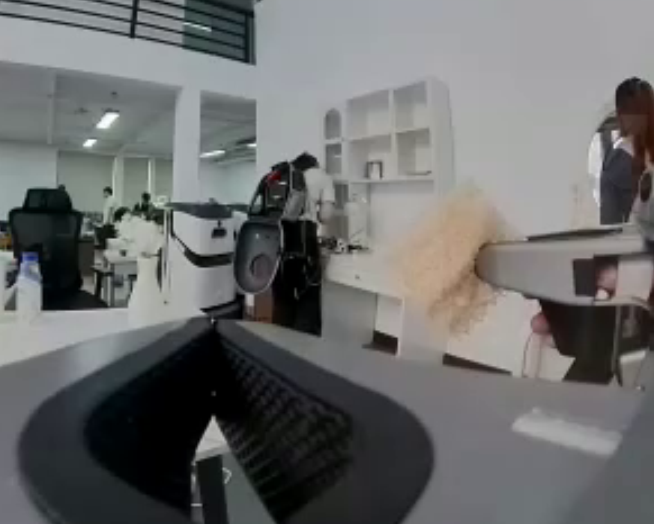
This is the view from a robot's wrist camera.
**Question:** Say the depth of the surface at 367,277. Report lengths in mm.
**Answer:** Roughly 2266mm.

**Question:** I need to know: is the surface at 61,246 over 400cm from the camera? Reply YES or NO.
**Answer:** NO.

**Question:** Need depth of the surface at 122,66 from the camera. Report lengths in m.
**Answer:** Roughly 2.621m.

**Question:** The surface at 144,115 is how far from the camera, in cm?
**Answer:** Roughly 406.5cm.

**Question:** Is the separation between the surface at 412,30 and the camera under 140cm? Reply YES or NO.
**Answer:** NO.

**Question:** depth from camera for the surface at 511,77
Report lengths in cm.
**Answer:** Roughly 206.1cm.

